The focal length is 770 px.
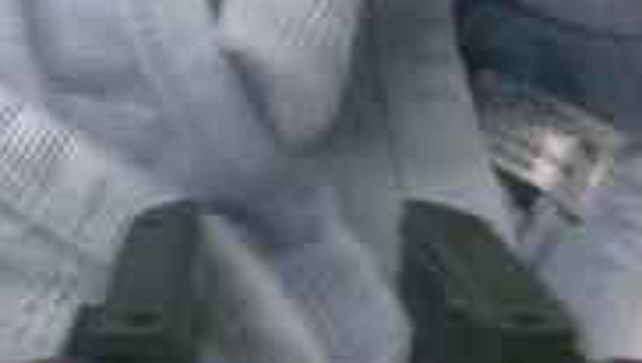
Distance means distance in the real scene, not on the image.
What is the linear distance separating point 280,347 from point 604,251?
2.69 inches

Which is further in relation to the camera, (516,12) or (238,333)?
(516,12)

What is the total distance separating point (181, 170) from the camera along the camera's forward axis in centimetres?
11.0

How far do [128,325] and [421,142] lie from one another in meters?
0.081

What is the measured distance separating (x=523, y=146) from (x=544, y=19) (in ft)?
0.102

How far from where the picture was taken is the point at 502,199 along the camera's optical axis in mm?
139

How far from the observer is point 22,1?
11.4 centimetres

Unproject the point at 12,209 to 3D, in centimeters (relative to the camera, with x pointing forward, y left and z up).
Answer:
(9.3, 3.9, -0.4)

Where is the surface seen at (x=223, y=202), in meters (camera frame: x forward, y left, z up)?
(0.110, 0.014, -0.003)

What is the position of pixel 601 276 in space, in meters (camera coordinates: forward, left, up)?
(0.133, -0.046, -0.016)

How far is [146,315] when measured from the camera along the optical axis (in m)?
0.074

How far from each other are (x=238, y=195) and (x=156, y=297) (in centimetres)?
3.5

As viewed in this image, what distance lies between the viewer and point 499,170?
0.152m

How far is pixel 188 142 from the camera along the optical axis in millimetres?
107

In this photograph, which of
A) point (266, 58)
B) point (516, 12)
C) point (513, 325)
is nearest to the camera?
point (513, 325)

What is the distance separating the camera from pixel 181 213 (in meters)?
0.097

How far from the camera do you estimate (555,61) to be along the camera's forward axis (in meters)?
0.169

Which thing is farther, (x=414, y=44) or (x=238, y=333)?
(x=414, y=44)

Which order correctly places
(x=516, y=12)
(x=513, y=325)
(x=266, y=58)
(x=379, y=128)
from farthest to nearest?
(x=516, y=12) → (x=379, y=128) → (x=266, y=58) → (x=513, y=325)

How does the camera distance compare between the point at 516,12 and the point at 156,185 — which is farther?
the point at 516,12

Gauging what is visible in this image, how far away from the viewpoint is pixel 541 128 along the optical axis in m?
0.158

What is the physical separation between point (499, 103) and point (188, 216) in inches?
3.63

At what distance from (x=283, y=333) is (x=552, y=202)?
0.071 meters
